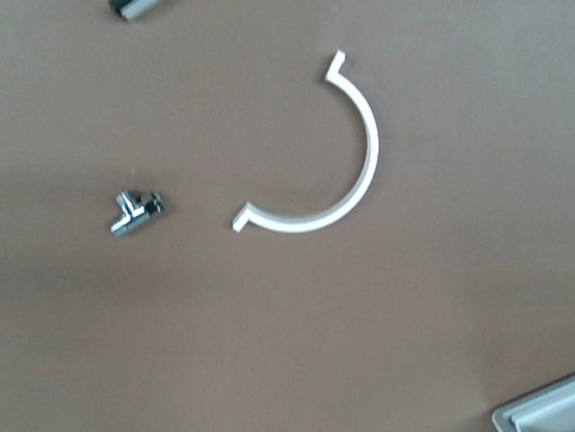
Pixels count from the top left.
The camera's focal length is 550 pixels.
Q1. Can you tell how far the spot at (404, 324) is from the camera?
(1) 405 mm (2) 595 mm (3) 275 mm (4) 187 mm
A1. (2) 595 mm

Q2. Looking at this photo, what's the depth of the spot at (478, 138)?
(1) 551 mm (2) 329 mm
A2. (1) 551 mm

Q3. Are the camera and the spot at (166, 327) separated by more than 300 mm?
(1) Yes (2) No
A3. (1) Yes

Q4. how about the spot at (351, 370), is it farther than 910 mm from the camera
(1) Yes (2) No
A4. (2) No

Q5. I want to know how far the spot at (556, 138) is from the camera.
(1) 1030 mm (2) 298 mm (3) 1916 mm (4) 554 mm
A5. (4) 554 mm

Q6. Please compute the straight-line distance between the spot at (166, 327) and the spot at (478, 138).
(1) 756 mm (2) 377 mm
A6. (2) 377 mm

